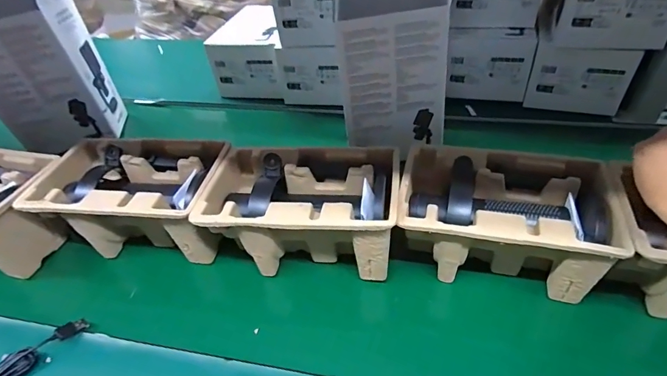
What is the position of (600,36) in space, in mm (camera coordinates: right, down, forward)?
(411, -231, 579)

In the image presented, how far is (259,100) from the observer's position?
2.693 ft

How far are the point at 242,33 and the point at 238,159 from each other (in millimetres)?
403

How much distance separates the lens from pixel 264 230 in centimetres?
41.4

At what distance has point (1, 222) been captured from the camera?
1.534ft

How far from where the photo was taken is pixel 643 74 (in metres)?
0.601

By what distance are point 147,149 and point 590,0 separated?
672 millimetres

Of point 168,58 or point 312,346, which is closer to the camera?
point 312,346

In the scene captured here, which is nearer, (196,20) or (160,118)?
(160,118)

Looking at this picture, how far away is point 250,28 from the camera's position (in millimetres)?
814

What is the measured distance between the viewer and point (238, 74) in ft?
2.587

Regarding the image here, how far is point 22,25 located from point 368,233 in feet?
2.000

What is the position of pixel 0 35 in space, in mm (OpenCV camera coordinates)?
(-492, -224, 602)

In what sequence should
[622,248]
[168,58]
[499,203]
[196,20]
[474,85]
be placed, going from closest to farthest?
1. [622,248]
2. [499,203]
3. [474,85]
4. [168,58]
5. [196,20]

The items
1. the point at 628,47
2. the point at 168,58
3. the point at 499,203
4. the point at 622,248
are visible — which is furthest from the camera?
the point at 168,58

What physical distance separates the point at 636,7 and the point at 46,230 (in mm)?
876

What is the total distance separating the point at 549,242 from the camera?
1.164 feet

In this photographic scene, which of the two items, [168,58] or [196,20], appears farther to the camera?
[196,20]

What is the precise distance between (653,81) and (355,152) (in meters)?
0.516

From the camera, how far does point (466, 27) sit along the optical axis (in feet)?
2.269

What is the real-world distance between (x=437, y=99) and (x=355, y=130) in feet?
0.422

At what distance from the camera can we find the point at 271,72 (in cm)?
77.6

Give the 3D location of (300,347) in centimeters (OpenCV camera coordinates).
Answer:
(-4.3, 21.3, 50.5)
